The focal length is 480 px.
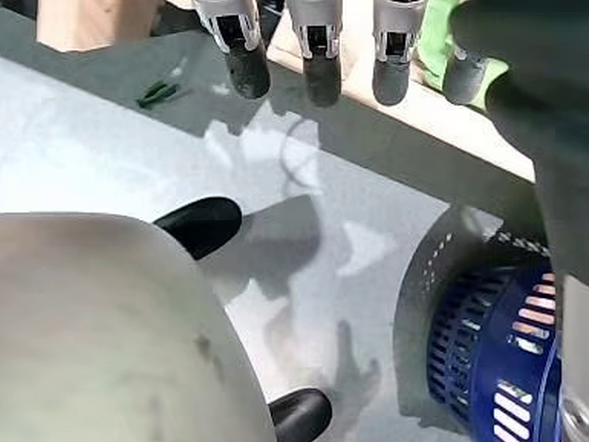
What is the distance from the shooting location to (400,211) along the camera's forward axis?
0.753 meters

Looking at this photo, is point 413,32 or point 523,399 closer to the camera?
point 413,32

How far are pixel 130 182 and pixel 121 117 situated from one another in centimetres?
9.0

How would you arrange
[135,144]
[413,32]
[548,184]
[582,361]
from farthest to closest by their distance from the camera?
[135,144]
[413,32]
[582,361]
[548,184]

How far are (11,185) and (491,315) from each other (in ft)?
2.025

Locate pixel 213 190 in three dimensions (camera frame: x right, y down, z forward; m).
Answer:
(-0.111, -0.044, 0.705)

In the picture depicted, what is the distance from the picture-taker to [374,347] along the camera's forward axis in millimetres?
756

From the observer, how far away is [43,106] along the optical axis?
676 mm

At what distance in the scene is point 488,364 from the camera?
50.9 cm

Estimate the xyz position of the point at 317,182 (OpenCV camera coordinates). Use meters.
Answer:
(0.037, -0.058, 0.728)

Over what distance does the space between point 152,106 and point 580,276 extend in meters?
0.676

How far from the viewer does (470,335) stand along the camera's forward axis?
0.578 meters

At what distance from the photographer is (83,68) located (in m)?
0.680

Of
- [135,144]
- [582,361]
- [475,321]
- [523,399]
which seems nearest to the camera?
[582,361]

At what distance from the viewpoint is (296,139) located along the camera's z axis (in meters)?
0.719

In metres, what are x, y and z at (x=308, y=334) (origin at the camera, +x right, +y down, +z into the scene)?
(0.024, 0.171, 0.736)

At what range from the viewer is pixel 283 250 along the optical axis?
72.5cm

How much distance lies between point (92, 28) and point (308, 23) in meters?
0.192

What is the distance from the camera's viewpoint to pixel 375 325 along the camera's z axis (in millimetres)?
755

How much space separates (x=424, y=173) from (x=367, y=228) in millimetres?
126

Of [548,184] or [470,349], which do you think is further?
[470,349]

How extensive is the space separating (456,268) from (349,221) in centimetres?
20.5

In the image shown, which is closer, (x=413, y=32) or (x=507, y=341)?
(x=413, y=32)
